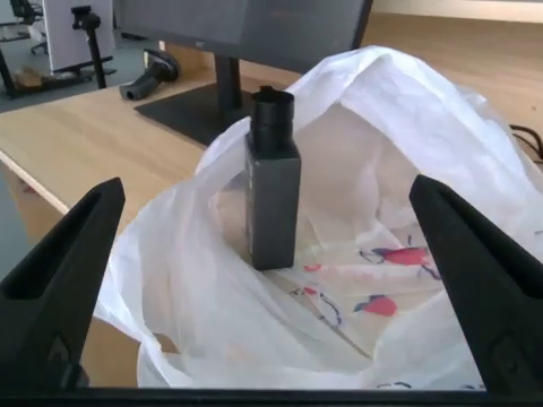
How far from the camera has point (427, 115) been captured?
30.4 centimetres

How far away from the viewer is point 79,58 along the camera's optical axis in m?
0.982

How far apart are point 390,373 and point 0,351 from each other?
0.645 ft

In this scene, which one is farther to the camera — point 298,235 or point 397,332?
point 298,235

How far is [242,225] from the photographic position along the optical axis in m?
0.332

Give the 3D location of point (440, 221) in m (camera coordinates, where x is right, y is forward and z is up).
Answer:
(0.045, 0.104, -0.005)

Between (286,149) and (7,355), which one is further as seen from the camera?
(286,149)

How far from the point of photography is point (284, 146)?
0.268 meters

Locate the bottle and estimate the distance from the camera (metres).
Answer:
[272,185], 0.267 metres

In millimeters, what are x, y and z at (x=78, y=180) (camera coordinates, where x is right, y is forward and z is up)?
(-228, 421, 27)

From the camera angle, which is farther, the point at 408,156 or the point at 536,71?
the point at 536,71

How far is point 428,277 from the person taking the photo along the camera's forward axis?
29.1 centimetres

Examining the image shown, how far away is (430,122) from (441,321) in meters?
0.157

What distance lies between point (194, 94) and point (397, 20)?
342 mm

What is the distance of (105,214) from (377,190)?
330mm

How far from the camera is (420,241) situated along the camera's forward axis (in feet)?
1.085

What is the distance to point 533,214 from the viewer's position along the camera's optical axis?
0.852 ft

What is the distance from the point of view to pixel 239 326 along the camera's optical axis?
22.8 cm
